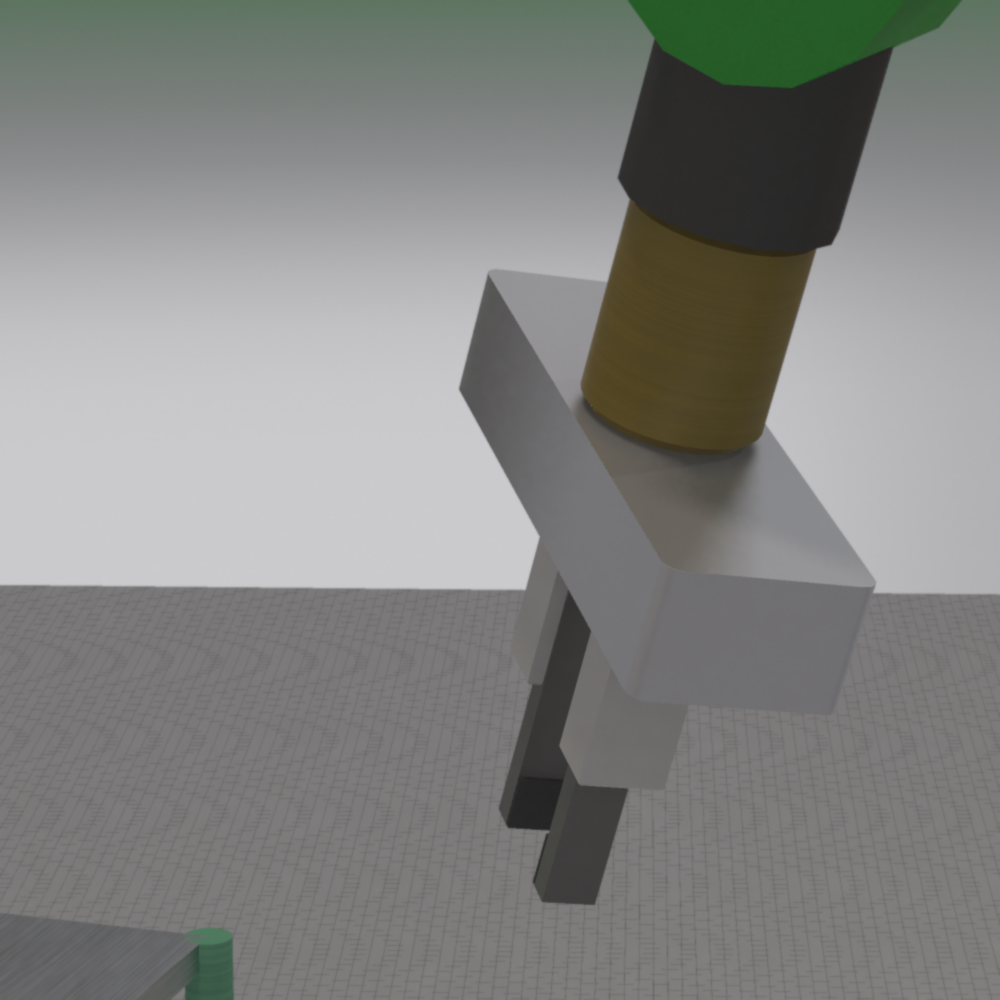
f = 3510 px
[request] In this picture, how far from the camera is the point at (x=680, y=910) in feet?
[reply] Approximately 12.9 ft.
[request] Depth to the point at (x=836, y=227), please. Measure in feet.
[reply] Approximately 2.6 ft.
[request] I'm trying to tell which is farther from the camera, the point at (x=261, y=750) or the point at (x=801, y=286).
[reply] The point at (x=261, y=750).
